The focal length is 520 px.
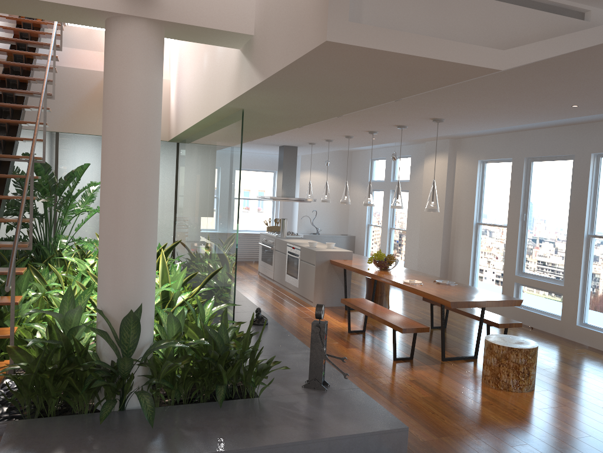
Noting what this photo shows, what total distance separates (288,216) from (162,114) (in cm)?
583

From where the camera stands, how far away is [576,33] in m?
2.52

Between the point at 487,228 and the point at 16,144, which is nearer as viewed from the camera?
the point at 16,144

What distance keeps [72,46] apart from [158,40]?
15.0 feet

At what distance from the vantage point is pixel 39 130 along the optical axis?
21.7 feet

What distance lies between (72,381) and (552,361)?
4897mm

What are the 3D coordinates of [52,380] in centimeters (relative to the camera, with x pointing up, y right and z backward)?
(-84, -136, -285)

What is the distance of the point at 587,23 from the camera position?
2714mm

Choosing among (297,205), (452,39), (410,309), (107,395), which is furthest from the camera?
(297,205)

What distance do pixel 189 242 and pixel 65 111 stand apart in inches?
96.4

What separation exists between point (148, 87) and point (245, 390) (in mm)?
1903

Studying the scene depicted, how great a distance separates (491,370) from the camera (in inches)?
187

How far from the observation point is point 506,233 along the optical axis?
7790 mm

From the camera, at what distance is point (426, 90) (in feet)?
9.55

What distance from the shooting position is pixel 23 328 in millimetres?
3560

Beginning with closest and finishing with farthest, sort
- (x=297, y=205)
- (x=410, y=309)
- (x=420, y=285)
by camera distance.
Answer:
(x=420, y=285)
(x=410, y=309)
(x=297, y=205)

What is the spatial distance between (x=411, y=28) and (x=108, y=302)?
7.10 feet

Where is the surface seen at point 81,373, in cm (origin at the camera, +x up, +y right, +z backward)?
(-81, -121, -288)

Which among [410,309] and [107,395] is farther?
[410,309]

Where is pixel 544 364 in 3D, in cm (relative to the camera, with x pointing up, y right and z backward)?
(-145, 257, -552)

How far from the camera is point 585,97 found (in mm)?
4097

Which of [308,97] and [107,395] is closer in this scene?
[107,395]

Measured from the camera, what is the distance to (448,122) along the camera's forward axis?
577 cm
